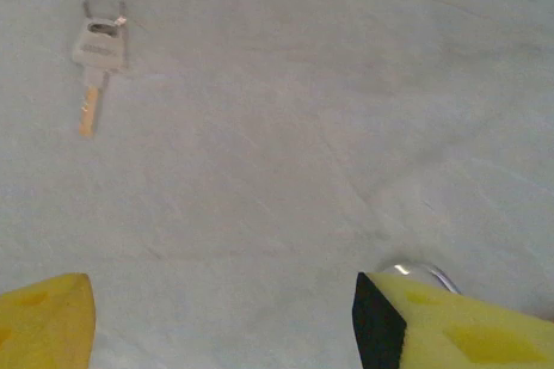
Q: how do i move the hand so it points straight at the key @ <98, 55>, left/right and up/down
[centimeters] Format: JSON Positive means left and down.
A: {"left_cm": 5.5, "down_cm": -0.6}
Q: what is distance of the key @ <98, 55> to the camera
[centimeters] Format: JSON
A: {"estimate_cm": 21.0}
